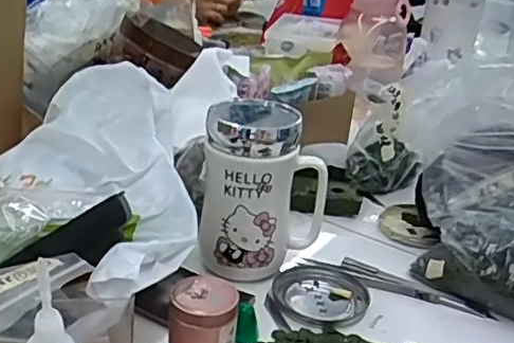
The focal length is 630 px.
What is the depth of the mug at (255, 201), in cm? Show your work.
Edge pixels: (261, 99), (261, 281)
True size ≈ 15.1 cm
Size in pixels = 281 - 99 = 182 px
Distance = focal length * true size / size in pixels = 630 * 15.1 / 182 = 52.3 cm
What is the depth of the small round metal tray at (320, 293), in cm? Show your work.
Edge pixels: (270, 291), (370, 304)
True size ≈ 8.4 cm
Size in pixels = sqrt((370 - 270)^2 + (304 - 291)^2) = 101 px
Distance = focal length * true size / size in pixels = 630 * 8.4 / 101 = 52.4 cm
